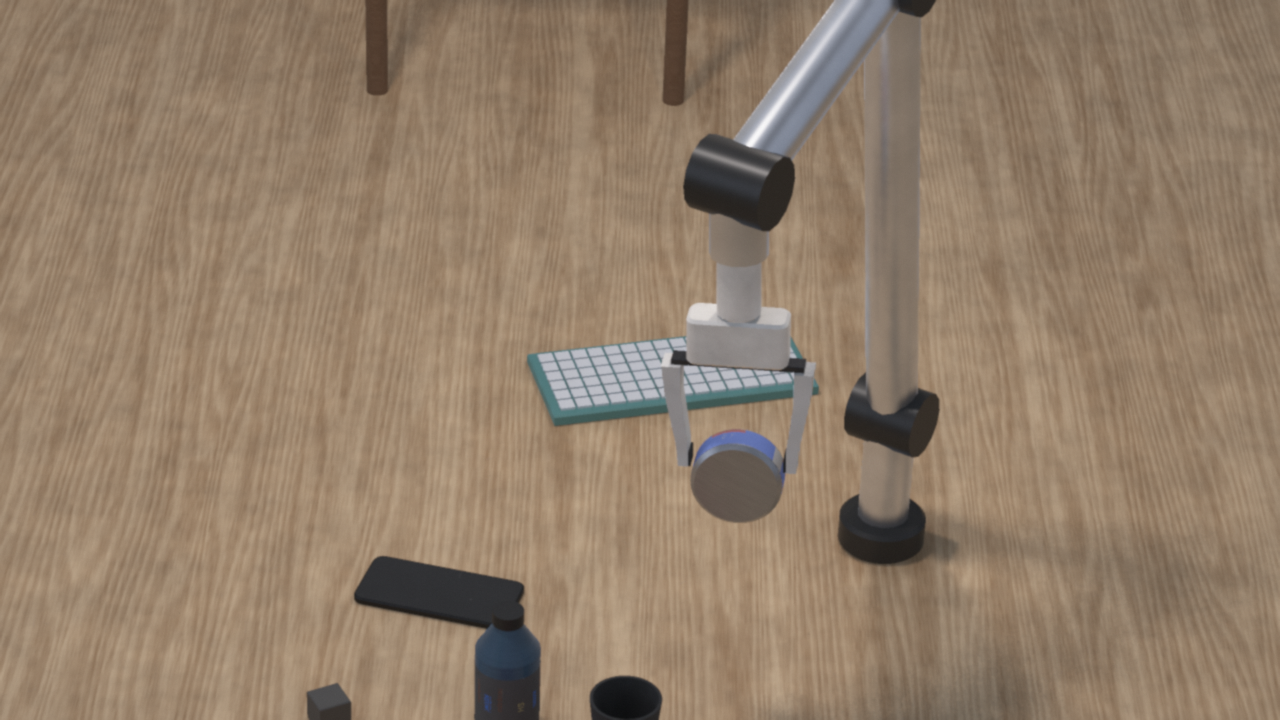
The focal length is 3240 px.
Q: Between the bottle near column 507, row 668 and the cube near column 328, row 704, how far is it? Tell me briefly.
A: Looks like 0.6 feet.
Q: Are the camera and the keyboard near column 639, row 381 less than 28 feet apart? Answer yes or no.
A: Yes
Q: Where along the depth axis is the bottle near column 507, row 668, counting from the camera? Tell me briefly.
A: Somewhere near 9.8 feet.
Q: distance from camera to the cube near column 328, row 704? Answer in a sentence.
A: It's about 10.0 feet away.
Q: Camera distance of the point at column 633, row 401? Tell me briefly.
A: Estimated at 11.6 feet.
